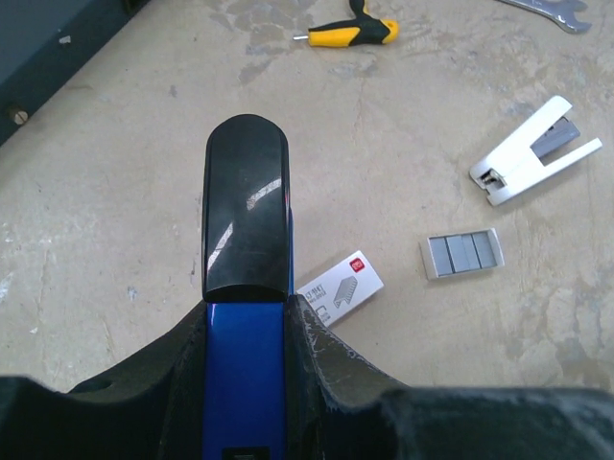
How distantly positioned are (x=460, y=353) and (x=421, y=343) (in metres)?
0.029

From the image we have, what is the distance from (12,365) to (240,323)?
216mm

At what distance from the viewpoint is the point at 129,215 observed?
280 millimetres

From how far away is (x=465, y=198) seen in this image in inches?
13.21

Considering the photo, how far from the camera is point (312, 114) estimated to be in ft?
1.080

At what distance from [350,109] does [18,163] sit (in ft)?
0.822

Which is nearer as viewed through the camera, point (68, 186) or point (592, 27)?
point (68, 186)

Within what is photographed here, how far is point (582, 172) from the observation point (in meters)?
0.364

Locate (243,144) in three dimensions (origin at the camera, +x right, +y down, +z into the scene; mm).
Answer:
(-21, -28, 132)

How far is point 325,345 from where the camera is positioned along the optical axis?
0.309 feet

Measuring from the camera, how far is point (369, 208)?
31.7 centimetres

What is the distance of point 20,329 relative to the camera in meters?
0.248

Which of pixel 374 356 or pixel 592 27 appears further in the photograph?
pixel 592 27

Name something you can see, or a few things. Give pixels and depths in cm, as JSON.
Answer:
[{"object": "small white box", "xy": [342, 287], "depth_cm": 28.0}, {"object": "white-silver bar", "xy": [537, 153], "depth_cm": 33.2}, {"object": "staples", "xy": [460, 254], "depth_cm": 30.8}, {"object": "black-and-blue bar", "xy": [246, 205], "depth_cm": 12.5}, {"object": "table", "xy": [104, 240], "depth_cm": 27.2}]

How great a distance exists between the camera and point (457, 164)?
0.343 m

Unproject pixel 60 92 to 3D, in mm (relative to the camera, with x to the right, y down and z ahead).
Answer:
(-184, -103, 294)

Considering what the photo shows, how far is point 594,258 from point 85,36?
425mm

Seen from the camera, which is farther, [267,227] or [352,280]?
[352,280]
